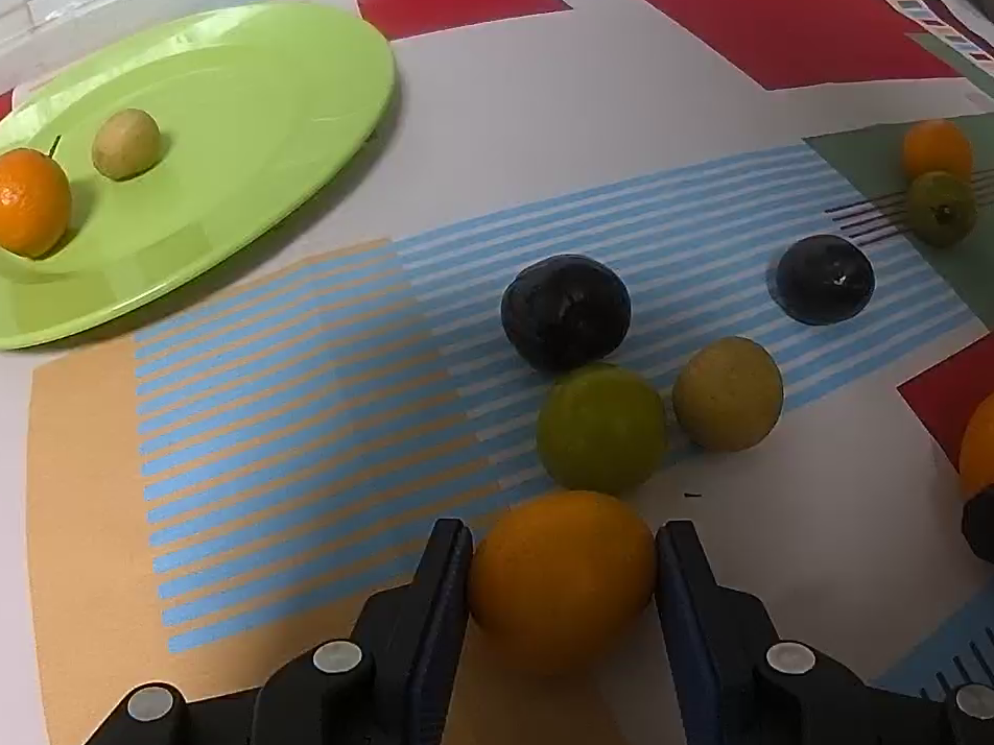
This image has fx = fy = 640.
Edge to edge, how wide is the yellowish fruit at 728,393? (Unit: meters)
0.026 m

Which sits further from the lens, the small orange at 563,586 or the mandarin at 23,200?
the mandarin

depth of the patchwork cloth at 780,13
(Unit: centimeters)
31.7 cm

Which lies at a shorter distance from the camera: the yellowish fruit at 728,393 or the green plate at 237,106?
the yellowish fruit

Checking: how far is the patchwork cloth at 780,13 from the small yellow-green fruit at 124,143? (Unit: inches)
13.4 in

